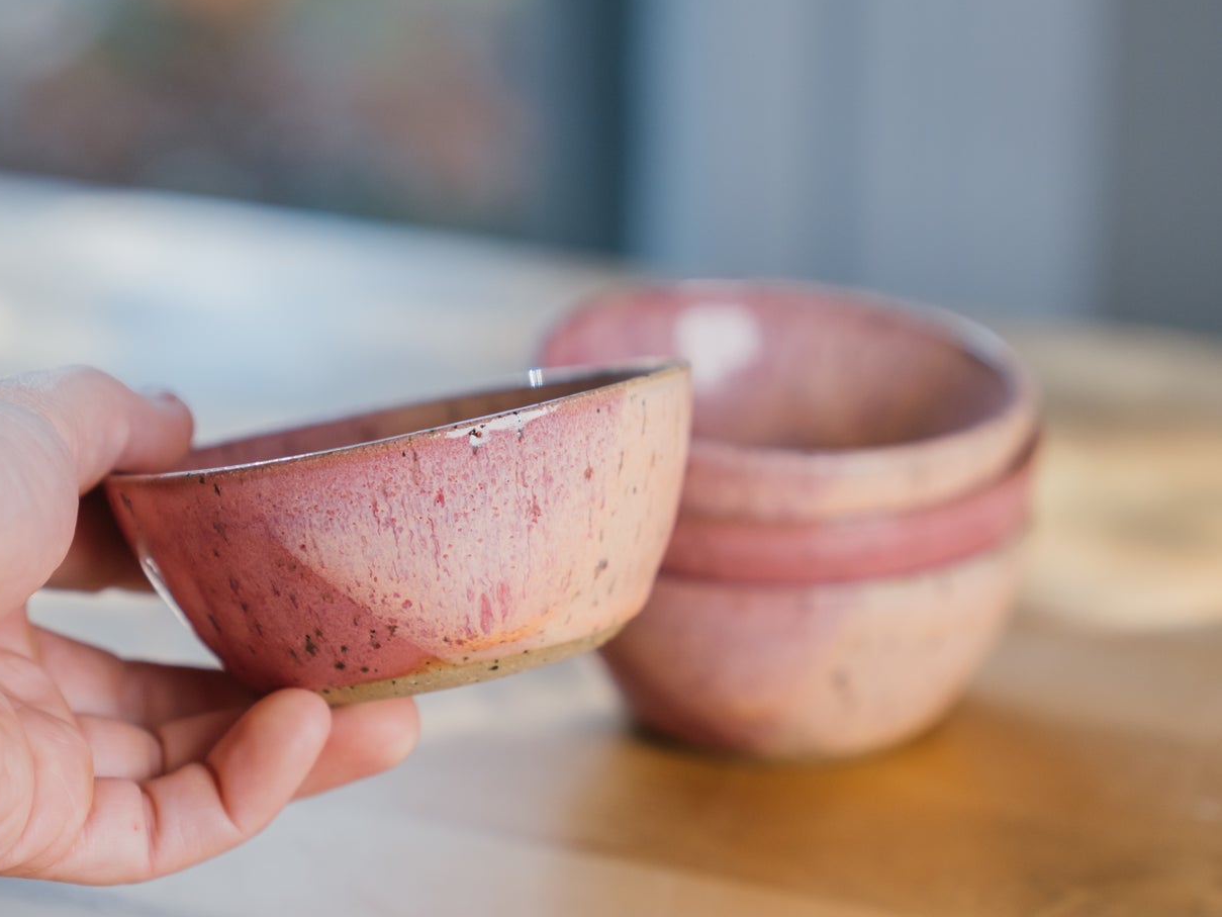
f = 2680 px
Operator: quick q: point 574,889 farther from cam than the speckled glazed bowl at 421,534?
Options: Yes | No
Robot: Yes
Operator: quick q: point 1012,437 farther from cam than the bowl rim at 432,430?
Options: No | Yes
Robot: Yes
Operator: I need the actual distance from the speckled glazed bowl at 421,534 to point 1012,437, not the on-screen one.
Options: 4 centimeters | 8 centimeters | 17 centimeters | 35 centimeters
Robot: 17 centimeters
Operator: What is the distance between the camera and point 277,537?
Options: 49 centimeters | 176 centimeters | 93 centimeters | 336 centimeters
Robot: 49 centimeters
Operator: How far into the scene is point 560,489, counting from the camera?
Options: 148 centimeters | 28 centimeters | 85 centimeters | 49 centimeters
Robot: 49 centimeters
